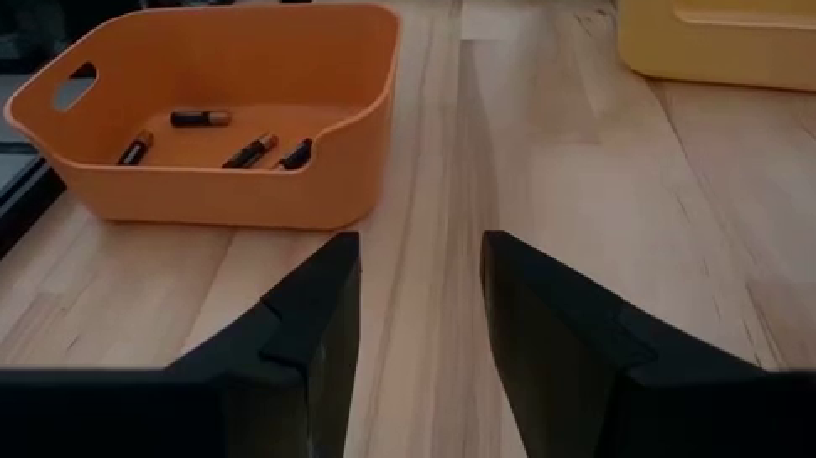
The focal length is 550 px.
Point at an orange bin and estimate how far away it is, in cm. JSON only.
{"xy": [220, 106], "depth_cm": 40.5}
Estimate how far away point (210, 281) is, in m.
0.278
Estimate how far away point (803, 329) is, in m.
0.229
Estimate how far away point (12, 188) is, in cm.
32.7
